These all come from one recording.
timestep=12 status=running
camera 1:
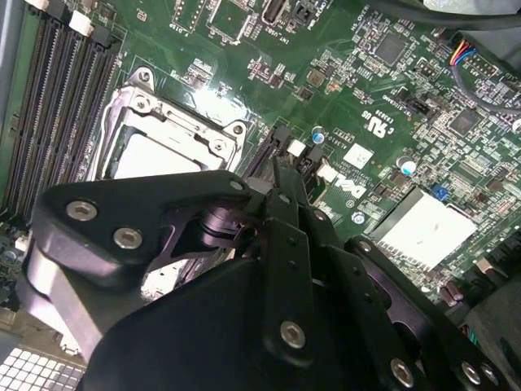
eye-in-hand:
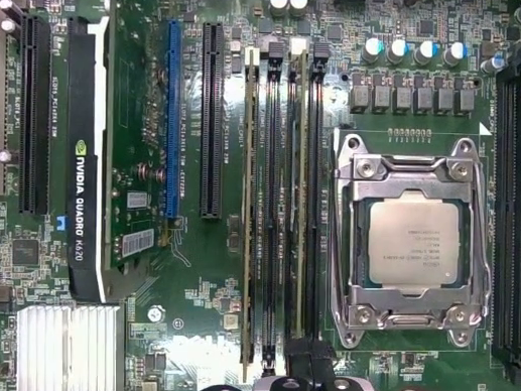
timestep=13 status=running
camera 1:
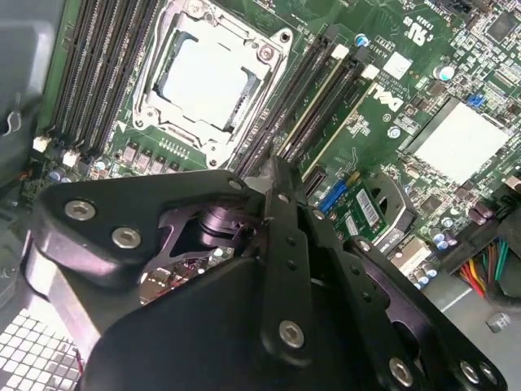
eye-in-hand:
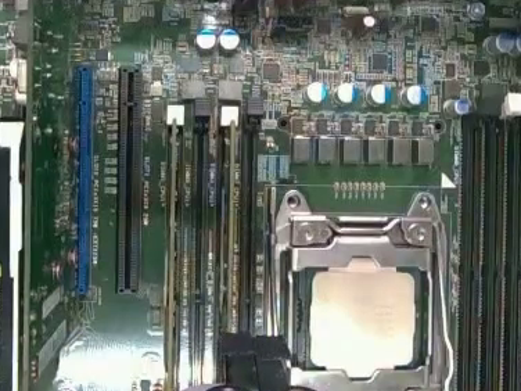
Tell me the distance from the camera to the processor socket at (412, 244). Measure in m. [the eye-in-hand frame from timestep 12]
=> 0.184 m, roughly.
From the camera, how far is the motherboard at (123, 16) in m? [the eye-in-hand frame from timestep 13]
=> The motherboard at (123, 16) sits about 0.217 m away.
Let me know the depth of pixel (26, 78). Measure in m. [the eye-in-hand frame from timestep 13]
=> Pixel (26, 78) sits about 0.147 m away.
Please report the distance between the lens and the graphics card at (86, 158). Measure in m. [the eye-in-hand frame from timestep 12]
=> The camera is 0.123 m from the graphics card at (86, 158).
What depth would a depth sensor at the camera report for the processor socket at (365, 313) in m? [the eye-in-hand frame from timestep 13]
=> It's about 0.233 m away.
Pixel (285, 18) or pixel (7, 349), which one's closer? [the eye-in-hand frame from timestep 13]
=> That's pixel (7, 349).
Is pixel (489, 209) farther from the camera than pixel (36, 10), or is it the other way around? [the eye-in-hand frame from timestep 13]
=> Pixel (489, 209).
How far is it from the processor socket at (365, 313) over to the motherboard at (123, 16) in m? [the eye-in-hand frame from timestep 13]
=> They're about 0.157 m apart.
